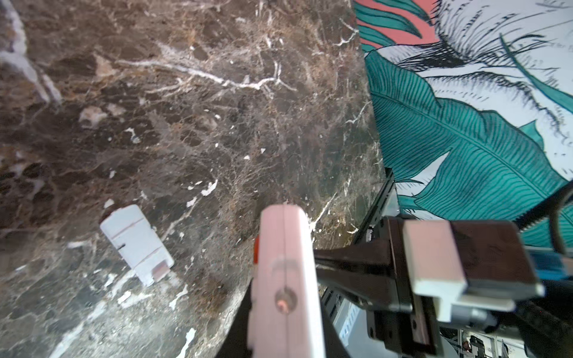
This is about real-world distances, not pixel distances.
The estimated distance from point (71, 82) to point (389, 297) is 11 inches.
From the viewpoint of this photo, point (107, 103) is 6 inches away.
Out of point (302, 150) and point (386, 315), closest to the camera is point (386, 315).
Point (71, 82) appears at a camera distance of 5 inches.
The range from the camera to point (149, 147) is 7 inches.
